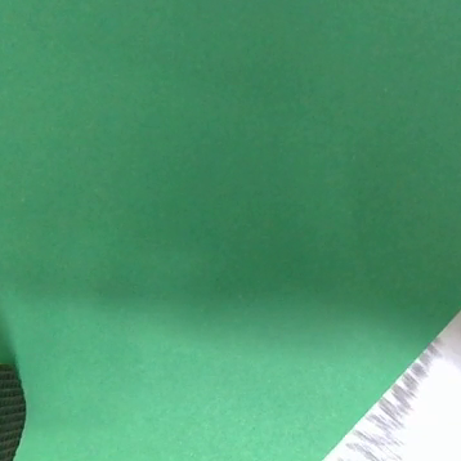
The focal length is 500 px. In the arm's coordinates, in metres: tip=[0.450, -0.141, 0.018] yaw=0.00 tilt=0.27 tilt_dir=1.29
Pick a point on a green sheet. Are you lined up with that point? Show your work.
Green sheet: pixel (191, 147)
Going straight down, the gripper lands at: (256, 382)
Gap right in the picture ≈ -0.011 m
Gap up in the picture ≈ 0.045 m
Picture right, in the arm's axes = (cos(yaw), sin(yaw)) = (cos(0.00), sin(0.00)) = (1.000, 0.000)
Picture up, in the arm's axes = (-sin(yaw), cos(yaw)) = (0.000, 1.000)
Move = gap right × picture right + gap up × picture up = -0.011 × (1.000, 0.000) + 0.045 × (0.000, 1.000) = (-0.011, 0.045) m
Goal = tip + move = (0.450, -0.141) + (-0.011, 0.045) = (0.439, -0.096) m
Length of the move = √((-0.011)² + 0.045²) = 0.046 m
Lined up (within 0.02 m)? 0.046 ≥ 0.02, so no
